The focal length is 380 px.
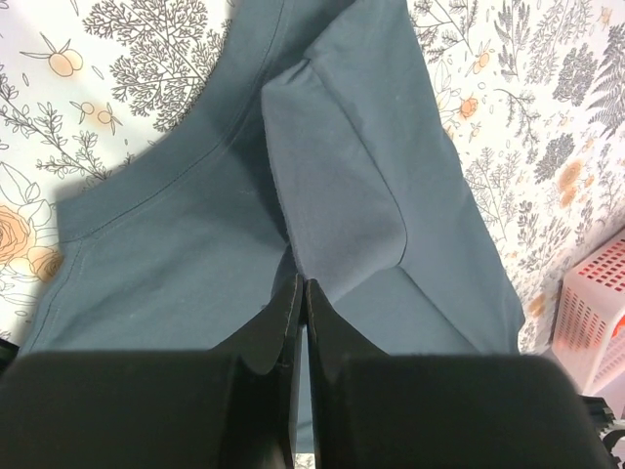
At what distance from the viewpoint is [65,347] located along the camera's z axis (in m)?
0.264

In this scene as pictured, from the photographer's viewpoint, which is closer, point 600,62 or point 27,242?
point 27,242

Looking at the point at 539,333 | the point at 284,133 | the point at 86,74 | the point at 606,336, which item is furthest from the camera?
the point at 539,333

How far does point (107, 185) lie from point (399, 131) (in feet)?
0.686

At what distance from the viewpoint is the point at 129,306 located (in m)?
0.278

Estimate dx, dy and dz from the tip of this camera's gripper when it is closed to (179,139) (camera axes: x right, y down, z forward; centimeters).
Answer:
(-7.5, -7.8, 8.3)

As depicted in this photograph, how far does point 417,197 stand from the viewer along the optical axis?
34.2 centimetres

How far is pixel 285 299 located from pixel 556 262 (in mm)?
621

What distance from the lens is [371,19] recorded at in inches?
9.41

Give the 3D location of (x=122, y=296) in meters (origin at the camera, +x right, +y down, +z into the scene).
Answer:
(-0.130, 0.041, 0.271)

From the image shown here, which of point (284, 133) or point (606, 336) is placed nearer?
point (284, 133)

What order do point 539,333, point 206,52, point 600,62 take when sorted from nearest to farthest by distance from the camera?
point 206,52
point 600,62
point 539,333

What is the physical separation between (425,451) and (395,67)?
278 mm

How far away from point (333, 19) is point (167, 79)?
0.347 ft

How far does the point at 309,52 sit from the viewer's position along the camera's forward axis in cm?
23.4

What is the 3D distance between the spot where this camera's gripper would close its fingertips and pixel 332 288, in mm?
166

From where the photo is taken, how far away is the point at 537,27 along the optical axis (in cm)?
31.8

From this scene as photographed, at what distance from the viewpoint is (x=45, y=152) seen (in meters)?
0.204

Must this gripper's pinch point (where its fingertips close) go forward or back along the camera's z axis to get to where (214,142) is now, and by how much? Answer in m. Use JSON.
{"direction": "forward", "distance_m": 0.094}

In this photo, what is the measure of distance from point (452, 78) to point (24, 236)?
321 millimetres

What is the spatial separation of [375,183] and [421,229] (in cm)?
8.7

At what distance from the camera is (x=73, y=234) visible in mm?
225

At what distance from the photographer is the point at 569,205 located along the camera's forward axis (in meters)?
0.513

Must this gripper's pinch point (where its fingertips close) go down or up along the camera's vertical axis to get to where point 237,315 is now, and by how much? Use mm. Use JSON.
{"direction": "down", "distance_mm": 49}

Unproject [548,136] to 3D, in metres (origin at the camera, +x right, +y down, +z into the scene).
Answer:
(0.261, -0.109, 0.406)

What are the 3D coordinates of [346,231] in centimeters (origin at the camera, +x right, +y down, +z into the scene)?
(3.3, -0.6, 30.9)

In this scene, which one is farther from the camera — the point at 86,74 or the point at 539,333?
the point at 539,333
